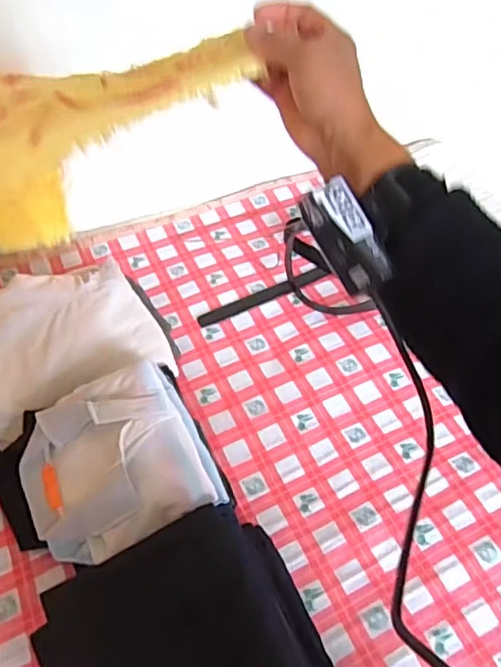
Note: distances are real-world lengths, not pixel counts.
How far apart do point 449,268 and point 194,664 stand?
52.8 cm

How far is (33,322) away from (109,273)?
16.8cm

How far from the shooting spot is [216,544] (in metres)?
0.70

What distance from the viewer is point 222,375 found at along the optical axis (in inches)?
43.15

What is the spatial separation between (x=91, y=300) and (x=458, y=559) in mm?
750

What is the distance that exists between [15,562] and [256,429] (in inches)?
16.40

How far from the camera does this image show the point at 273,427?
1.02 m

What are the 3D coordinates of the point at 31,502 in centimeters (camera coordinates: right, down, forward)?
(-31.4, 24.3, 86.7)

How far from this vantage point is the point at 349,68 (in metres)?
0.37

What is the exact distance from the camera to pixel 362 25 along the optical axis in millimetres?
2183

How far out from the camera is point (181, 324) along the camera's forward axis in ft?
3.83

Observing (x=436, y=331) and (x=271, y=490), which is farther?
(x=271, y=490)

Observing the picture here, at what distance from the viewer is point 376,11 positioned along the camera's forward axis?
2.17 meters

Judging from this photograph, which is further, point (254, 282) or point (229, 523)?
point (254, 282)

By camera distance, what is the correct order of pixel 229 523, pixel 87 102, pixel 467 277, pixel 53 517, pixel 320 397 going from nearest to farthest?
pixel 467 277, pixel 87 102, pixel 229 523, pixel 53 517, pixel 320 397

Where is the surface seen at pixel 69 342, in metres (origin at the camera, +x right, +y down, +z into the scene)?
(-0.313, 0.013, 1.024)

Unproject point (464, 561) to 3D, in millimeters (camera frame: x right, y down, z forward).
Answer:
(322, 340, 857)

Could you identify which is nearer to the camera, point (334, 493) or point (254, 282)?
point (334, 493)

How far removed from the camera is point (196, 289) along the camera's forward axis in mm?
1232

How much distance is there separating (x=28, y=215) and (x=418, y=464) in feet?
2.86

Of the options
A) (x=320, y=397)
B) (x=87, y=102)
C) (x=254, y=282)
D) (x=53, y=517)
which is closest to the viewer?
(x=87, y=102)

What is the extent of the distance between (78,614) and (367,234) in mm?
577

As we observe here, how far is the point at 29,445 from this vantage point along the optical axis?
90.0 cm
